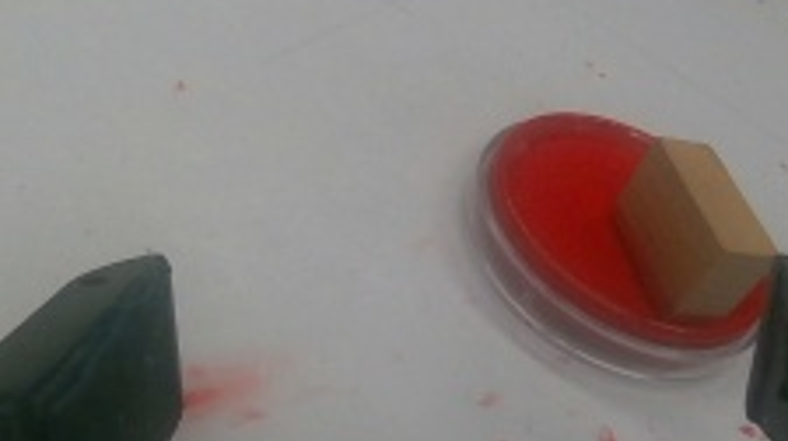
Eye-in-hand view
### Now determine: the red dish or the wooden block, which is farther from the camera?
The red dish

### Tell me how wide the wooden block is.
2.4 cm

### What is the longest measurement of the wooden block?
3.9 cm

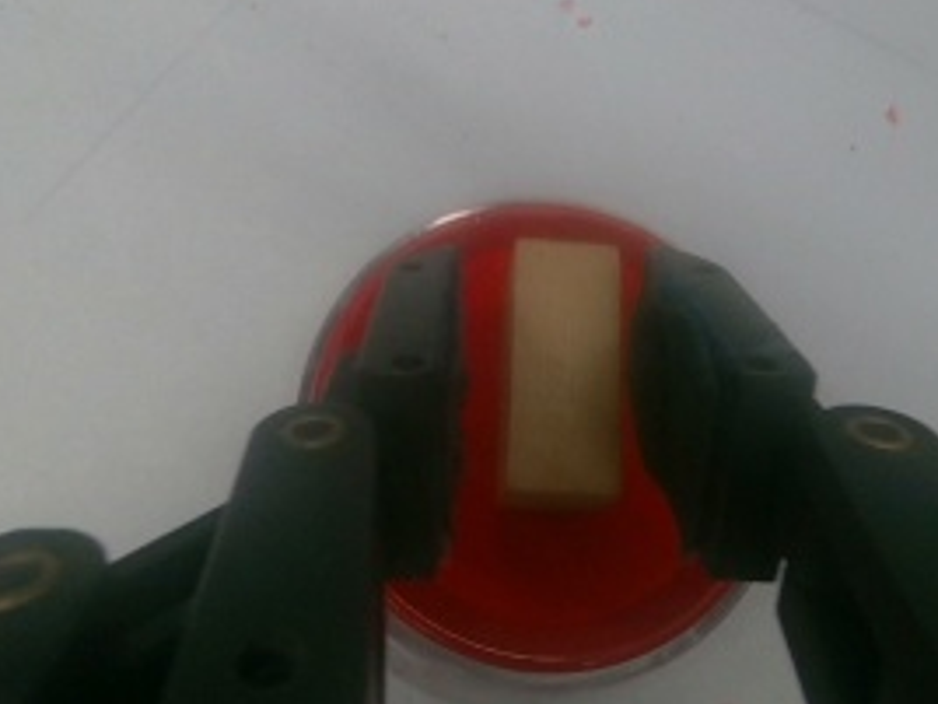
### Tell me how wide the small wooden block is.
1.4 cm

### What is the longest measurement of the small wooden block?
3.2 cm

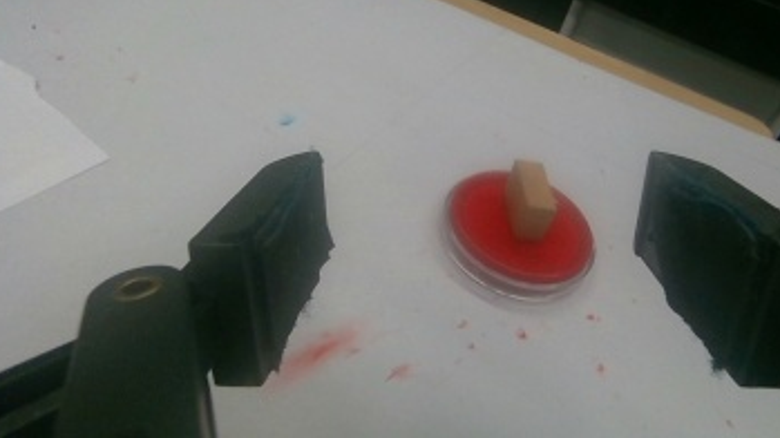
### What is the longest measurement of the stamp?
3.9 cm

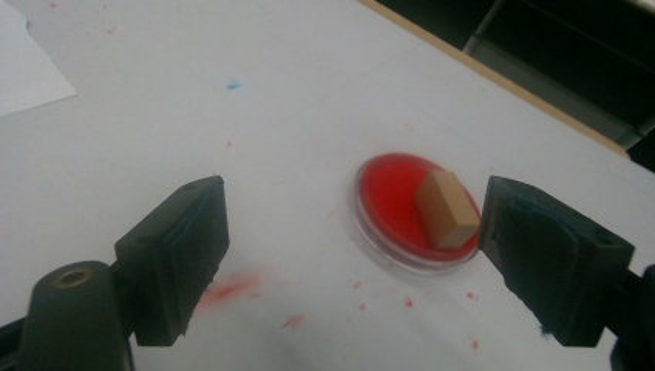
### What is the longest measurement of the little wooden block?
3.9 cm

